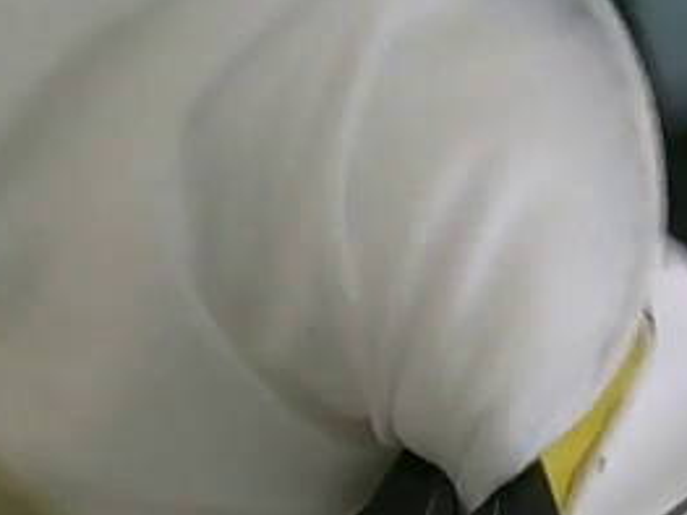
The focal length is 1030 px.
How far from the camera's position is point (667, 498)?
502mm

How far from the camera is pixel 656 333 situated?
1.420 ft

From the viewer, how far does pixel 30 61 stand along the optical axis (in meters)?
0.175

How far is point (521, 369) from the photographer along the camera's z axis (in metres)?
0.116

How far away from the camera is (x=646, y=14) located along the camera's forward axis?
149 millimetres

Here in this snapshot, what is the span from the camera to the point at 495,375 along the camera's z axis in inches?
4.60

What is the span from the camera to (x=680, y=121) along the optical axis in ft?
0.514
